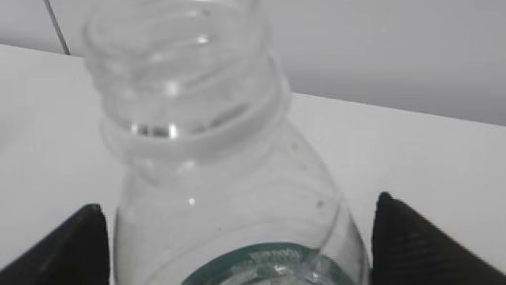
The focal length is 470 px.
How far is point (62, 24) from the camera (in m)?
0.46
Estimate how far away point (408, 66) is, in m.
0.32
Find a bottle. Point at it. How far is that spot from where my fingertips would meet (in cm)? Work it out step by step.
Where the fingertips would meet: at (240, 227), depth ~ 12.1 cm
Bottle: at (174, 34), depth ~ 39.9 cm
Forward = object depth - fingertip depth = 39.9 - 12.1 = 27.8 cm
Right of the fingertips ~ -5.7 cm
Down from the fingertips ~ -10.4 cm
Straight-line distance = sqrt(forward**2 + right**2 + down**2) = sqrt(27.8**2 + (-5.7)**2 + (-10.4)**2) = 30.2 cm
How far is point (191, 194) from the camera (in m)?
0.29
